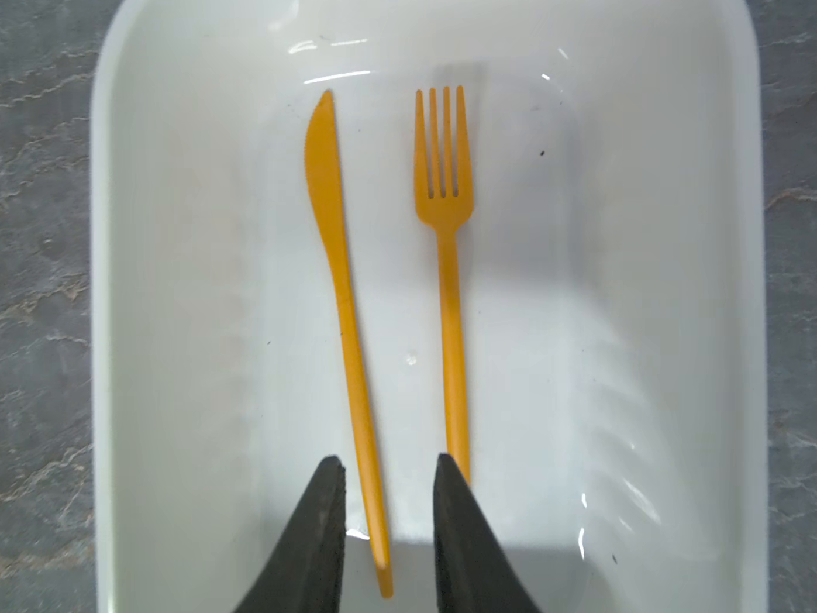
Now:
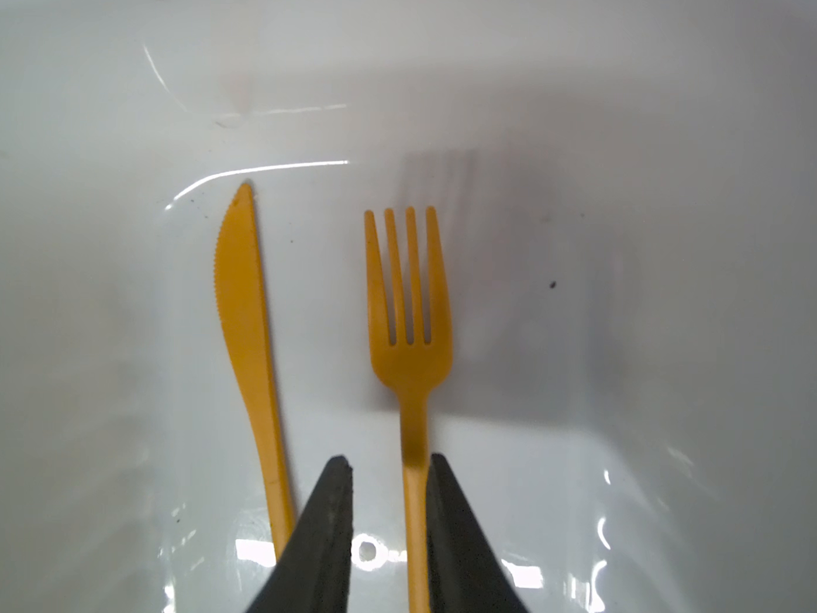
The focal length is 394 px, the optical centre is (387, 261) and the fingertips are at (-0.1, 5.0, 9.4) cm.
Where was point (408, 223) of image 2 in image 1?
[444, 98]
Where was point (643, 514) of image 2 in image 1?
[613, 349]
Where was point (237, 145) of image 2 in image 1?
[324, 60]
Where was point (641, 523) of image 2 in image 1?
[611, 356]
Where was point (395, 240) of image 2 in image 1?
[435, 112]
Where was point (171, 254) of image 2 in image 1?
[271, 143]
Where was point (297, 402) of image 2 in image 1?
[362, 258]
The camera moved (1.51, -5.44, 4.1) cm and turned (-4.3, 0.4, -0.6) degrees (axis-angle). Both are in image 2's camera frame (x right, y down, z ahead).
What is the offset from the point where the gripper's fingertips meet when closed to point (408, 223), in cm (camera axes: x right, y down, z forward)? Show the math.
In image 1: (444, 98)
Lens distortion: small, but non-square pixels can throw off triangulation
Depth by eye ≈ 10.7 cm
Right of the camera = (x - centre x) × depth / focal length = (408 - 387) × 10.7 / 394 = 0.6 cm
Down from the camera = (y - centre y) × depth / focal length = (223 - 261) × 10.7 / 394 = -1.0 cm
From the fingertips = (right, down, depth) - fingertips = (0.6, -1.0, 10.7) - (-0.1, 5.0, 9.4) = (0.7, -6.0, 1.3) cm
Is that point where the fingertips would close? no
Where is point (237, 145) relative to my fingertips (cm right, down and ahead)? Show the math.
In image 1: (324, 60)
Lens distortion: small, but non-square pixels can throw off triangulation
Depth by eye ≈ 10.5 cm
Right of the camera ≈ -4.0 cm
Down from the camera ≈ -2.9 cm
From the fingertips = (right, down, depth) - fingertips = (-4.0, -2.9, 10.5) - (-0.1, 5.0, 9.4) = (-3.9, -7.9, 1.1) cm
Is that point where the fingertips would close? no
